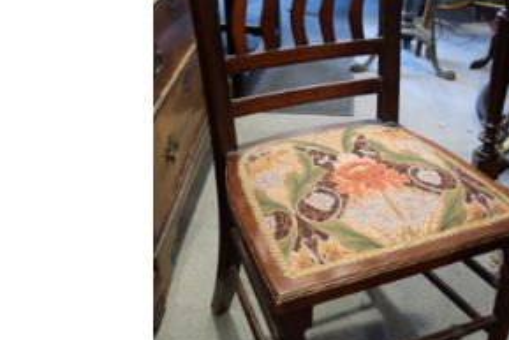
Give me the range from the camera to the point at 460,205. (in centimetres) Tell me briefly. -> It's 114.9 centimetres away.
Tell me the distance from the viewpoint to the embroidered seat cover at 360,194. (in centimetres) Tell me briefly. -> Its depth is about 114.4 centimetres.
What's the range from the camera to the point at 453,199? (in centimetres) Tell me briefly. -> Its depth is about 115.5 centimetres.
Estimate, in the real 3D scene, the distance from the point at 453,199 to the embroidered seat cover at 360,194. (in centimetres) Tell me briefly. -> About 15.6 centimetres.
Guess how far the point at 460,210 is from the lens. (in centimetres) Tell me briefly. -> I'd estimate 114.0 centimetres.
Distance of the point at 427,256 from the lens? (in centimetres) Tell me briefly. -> Estimated at 106.9 centimetres.
